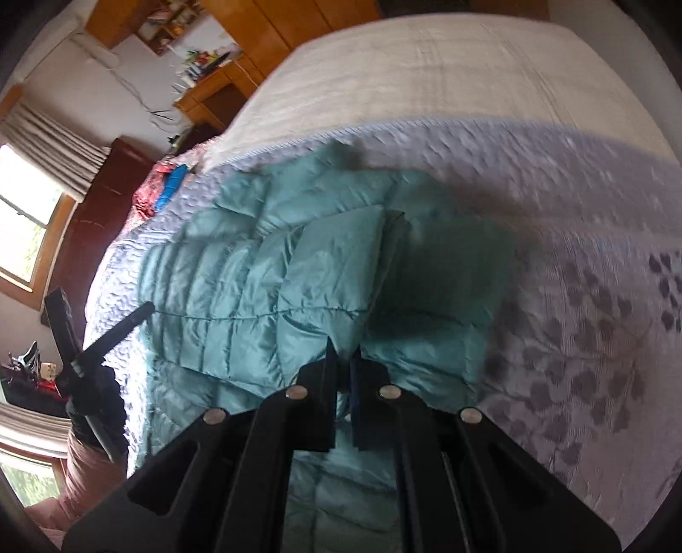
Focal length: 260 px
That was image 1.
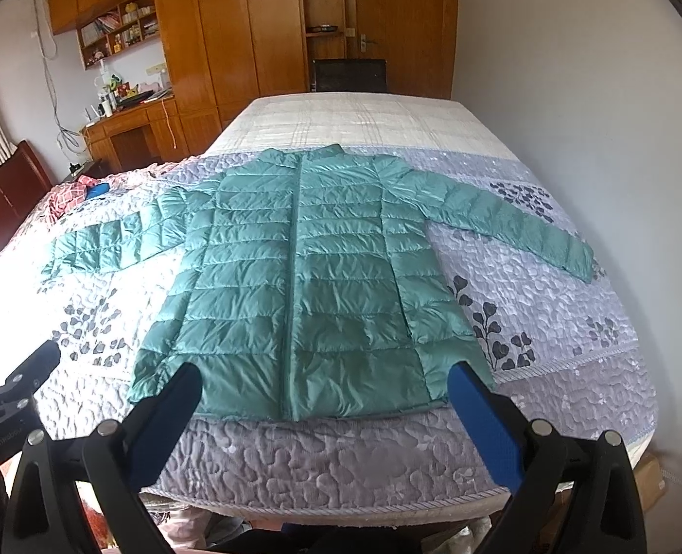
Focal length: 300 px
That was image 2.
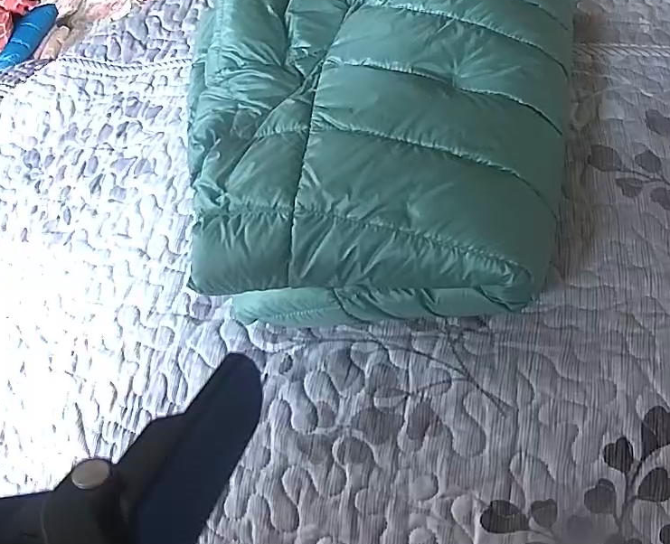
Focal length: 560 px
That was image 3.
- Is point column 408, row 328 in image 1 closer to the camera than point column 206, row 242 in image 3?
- yes
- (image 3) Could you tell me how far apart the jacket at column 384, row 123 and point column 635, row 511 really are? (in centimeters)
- 20.7 centimeters
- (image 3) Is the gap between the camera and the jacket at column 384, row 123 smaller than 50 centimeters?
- yes
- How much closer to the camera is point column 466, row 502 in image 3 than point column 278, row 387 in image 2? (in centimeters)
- 7.7 centimeters
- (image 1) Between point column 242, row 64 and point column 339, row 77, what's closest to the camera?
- point column 339, row 77
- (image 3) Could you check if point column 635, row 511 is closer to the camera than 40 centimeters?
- yes
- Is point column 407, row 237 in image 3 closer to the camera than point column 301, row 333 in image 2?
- yes
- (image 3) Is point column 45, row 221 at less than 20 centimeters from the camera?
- no
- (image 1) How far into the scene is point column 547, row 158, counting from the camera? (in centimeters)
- 21.5 centimeters
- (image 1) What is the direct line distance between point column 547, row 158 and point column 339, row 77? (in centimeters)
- 46.3 centimeters
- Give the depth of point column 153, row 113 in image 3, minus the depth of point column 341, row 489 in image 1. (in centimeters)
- 24.8 centimeters
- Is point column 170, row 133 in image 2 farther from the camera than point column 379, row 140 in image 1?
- yes
